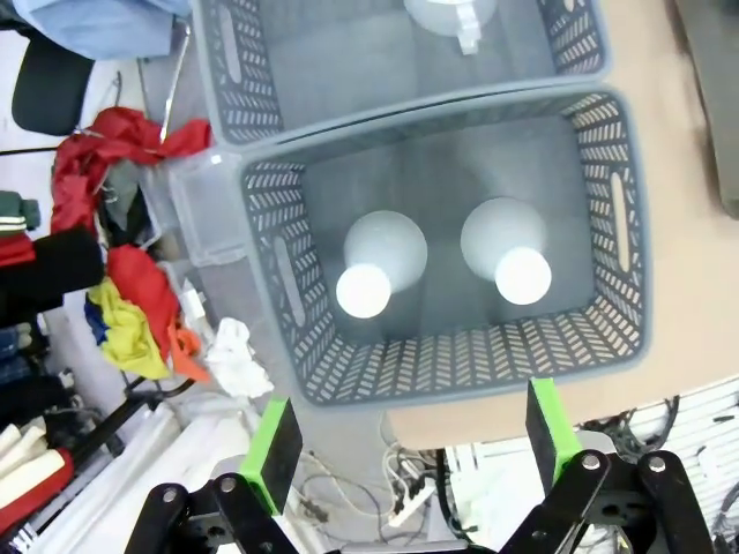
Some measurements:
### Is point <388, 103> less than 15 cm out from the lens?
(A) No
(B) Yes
A

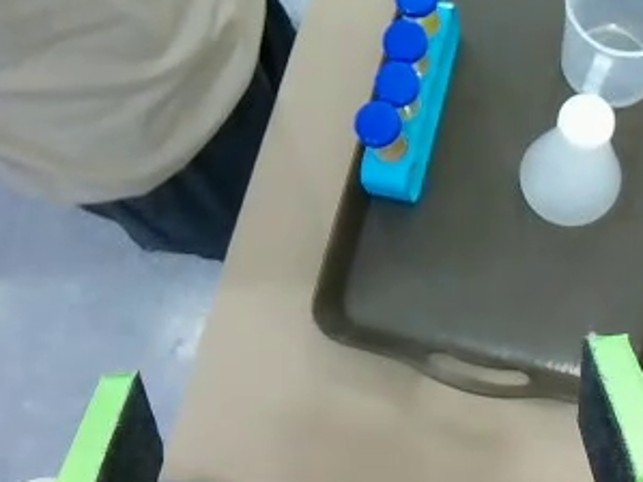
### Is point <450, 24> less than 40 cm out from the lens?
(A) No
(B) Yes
A

